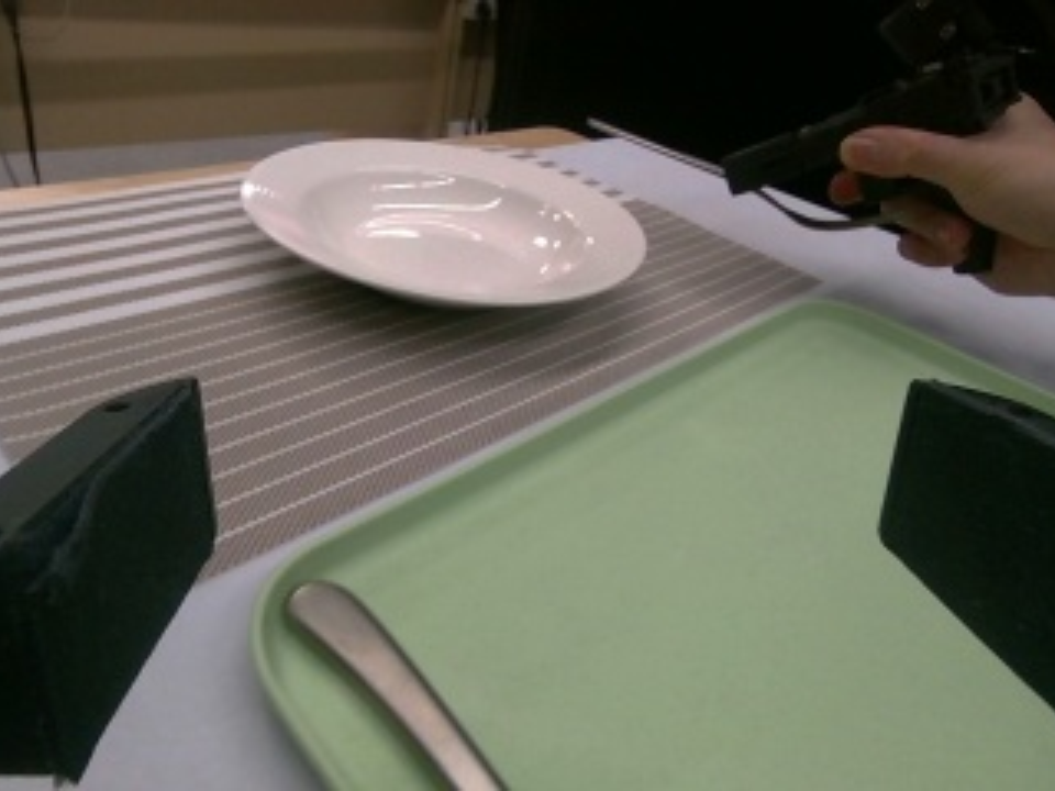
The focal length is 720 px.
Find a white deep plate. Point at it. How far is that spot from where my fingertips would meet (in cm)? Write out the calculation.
Where the fingertips would meet: at (534, 408), depth: about 11.2 cm
White deep plate: at (450, 222), depth: about 43.9 cm
Ahead = object depth - fingertip depth = 43.9 - 11.2 = 32.7 cm
Right of the fingertips: about -2.3 cm
Down from the fingertips: about -10.8 cm
Total distance = sqrt(ahead^2 + right^2 + down^2) = sqrt(32.7^2 + (-2.3)^2 + (-10.8)^2) = 34.5 cm
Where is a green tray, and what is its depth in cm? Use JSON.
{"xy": [647, 601], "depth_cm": 22.3}
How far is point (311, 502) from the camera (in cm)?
23.9
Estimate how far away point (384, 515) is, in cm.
22.3
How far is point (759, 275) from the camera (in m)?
0.46
